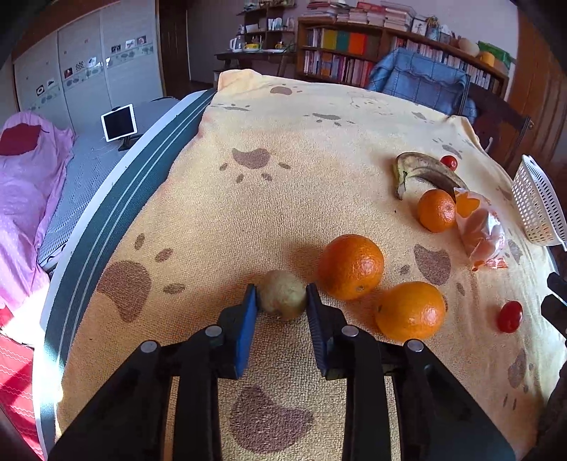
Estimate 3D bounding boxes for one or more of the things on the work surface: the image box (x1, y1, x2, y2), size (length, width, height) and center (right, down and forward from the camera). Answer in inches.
1. orange fruit: [318, 234, 384, 300], [1.4, 1.1, 1.3], [1.5, 1.0, 4.8] in

